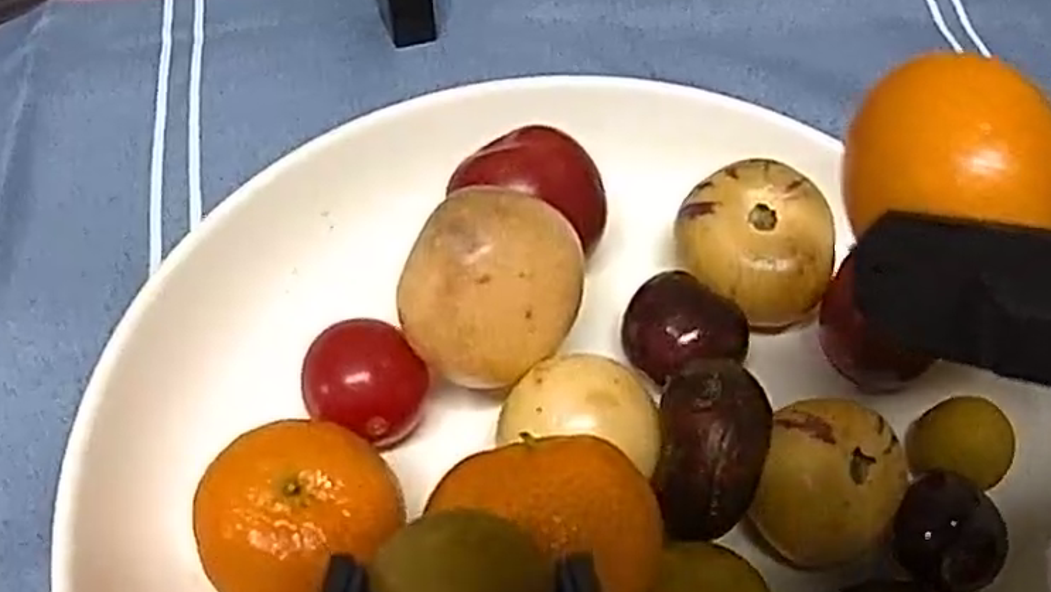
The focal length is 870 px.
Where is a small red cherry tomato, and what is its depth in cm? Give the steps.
Location: (367, 380)
Edges: (307, 350), (424, 404)
Span in the image = √((424 − 307)² + (404 − 350)²) = 129 px
Physical span ≈ 3.0 cm
Distance = focal length × physical span ÷ span in the image = 870 × 3.0 ÷ 129 = 20.2 cm
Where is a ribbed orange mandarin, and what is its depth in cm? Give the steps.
Location: (299, 517)
Edges: (213, 587), (362, 437)
Span in the image = √((362 − 213)² + (587 − 437)²) = 211 px
Physical span ≈ 4.4 cm
Distance = focal length × physical span ÷ span in the image = 870 × 4.4 ÷ 211 = 18.1 cm
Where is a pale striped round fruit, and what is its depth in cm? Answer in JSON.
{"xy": [754, 241], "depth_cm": 21.4}
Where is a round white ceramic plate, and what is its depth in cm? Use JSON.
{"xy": [171, 380], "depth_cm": 20.6}
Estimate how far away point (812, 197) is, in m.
0.217
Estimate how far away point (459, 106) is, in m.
0.241
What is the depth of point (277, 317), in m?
0.225
